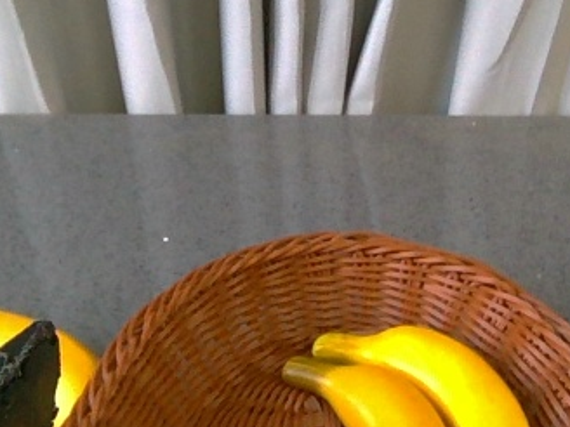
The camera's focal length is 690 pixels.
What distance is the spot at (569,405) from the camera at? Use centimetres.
Roughly 31.8 cm.

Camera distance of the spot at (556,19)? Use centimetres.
About 59.2 cm from the camera.

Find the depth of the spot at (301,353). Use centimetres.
40.2 cm, roughly.

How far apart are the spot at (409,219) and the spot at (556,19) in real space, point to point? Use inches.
About 9.1 in apart.

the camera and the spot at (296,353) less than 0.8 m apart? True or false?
true

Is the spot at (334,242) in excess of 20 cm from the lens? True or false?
true

